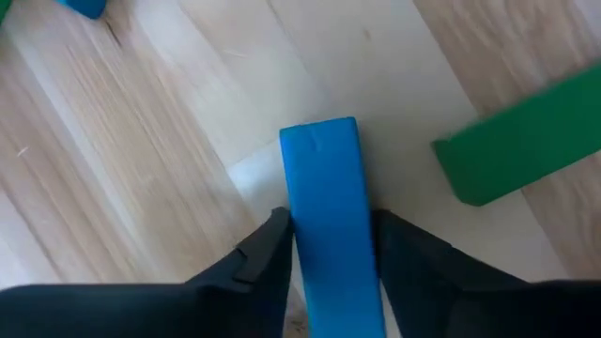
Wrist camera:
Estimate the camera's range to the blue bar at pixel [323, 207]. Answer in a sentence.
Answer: Looking through the camera, the blue bar at pixel [323, 207] is about 91mm away.
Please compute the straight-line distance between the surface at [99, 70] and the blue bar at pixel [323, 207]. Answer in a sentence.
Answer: Between the surface at [99, 70] and the blue bar at pixel [323, 207], the distance is 89mm.
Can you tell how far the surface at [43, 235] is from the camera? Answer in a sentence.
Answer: The photo places the surface at [43, 235] at a depth of 108mm.
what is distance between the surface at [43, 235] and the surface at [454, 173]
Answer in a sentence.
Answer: The surface at [43, 235] and the surface at [454, 173] are 143mm apart.
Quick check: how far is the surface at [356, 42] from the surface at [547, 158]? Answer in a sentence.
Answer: Measured point to point, the surface at [356, 42] and the surface at [547, 158] are 66mm apart.
